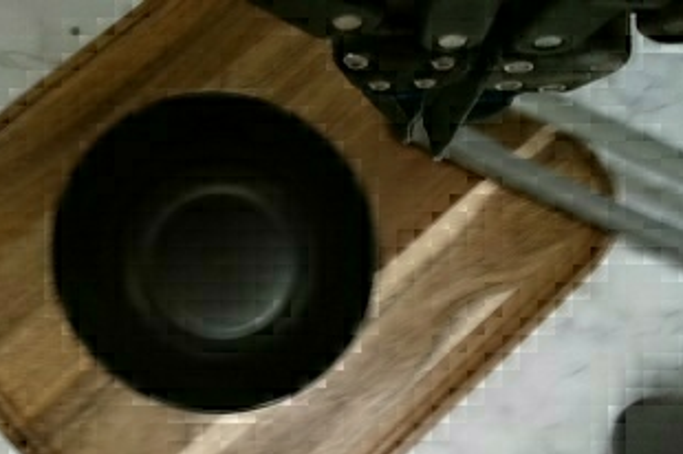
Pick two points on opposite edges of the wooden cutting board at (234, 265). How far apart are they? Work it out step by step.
True span: about 31.6 cm
Endpoints: (50, 76), (409, 443)
Span in the image = sqrt((409 - 50)^2 + (443 - 76)^2) = 513 px
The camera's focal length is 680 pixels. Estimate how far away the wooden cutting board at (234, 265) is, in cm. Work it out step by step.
Distance from the camera = focal length * true span / span in the image = 680 * 31.6 / 513 = 41.9 cm
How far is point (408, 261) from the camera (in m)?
0.428
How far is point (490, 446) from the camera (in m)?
0.429
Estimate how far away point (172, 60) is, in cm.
43.3
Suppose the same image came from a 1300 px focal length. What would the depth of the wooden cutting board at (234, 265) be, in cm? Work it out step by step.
Distance from the camera = focal length * true span / span in the image = 1300 * 31.6 / 513 = 80.1 cm
